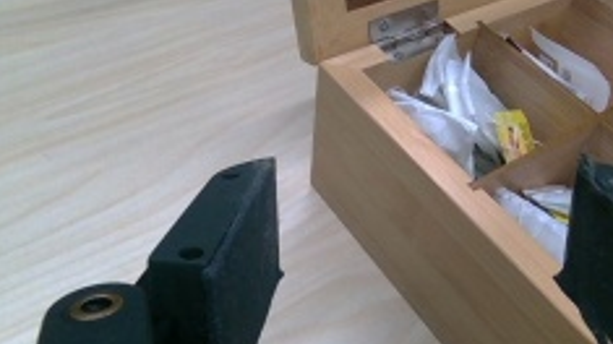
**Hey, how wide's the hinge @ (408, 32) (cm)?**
1.9 cm

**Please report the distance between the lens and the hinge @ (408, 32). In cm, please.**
24.3 cm

